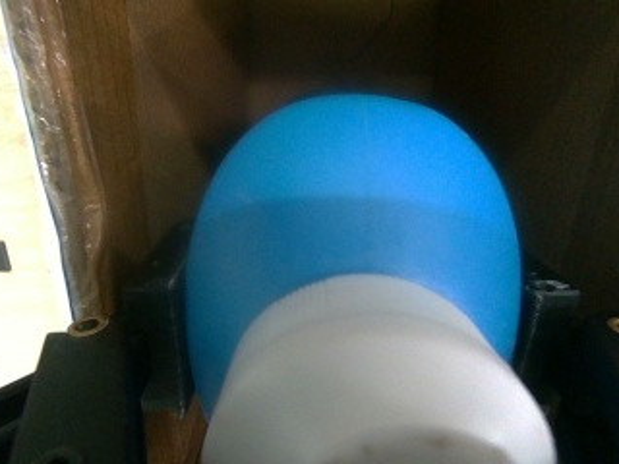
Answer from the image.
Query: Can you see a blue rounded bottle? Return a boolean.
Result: true
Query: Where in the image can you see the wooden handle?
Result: not found
